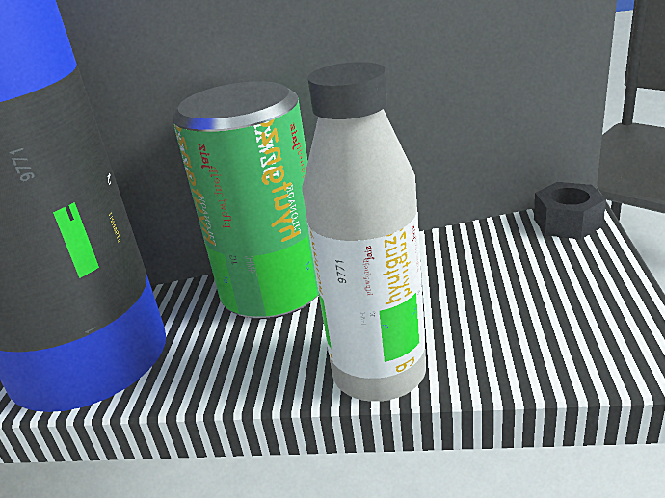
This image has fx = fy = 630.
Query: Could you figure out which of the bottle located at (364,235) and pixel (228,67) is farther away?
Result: The more distant is pixel (228,67).
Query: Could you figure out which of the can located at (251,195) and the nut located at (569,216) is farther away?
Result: The more distant is the nut.
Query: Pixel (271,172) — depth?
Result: About 32.3 centimeters from the camera.
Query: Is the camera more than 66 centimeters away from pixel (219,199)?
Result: no
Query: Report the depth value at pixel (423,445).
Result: Close to 30.6 centimeters.
